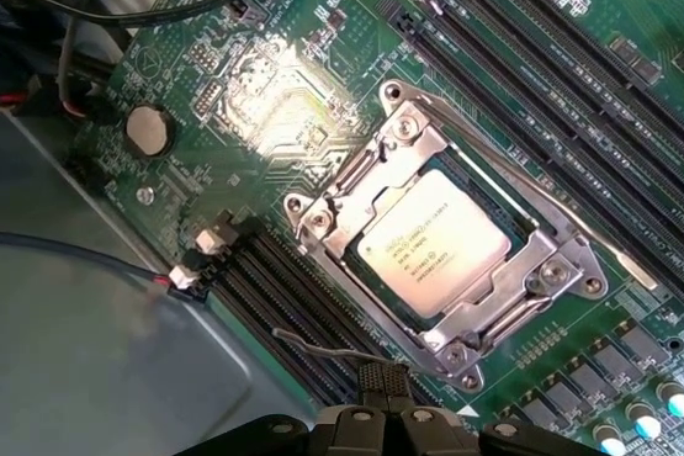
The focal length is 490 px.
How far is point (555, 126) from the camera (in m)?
0.152
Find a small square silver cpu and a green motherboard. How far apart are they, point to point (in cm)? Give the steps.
Small square silver cpu: at (436, 243), depth ≈ 16.6 cm
Green motherboard: at (266, 89), depth ≈ 18.3 cm
Offset across the image ≈ 8.4 cm
Depth offset = 18.3 − 16.6 = 1.7 cm
Distance = √(offset across the image² + depth offset²) = √(8.4² + 1.7²) = 8.6 cm
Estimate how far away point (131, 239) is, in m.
0.210
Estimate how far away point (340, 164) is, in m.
0.179
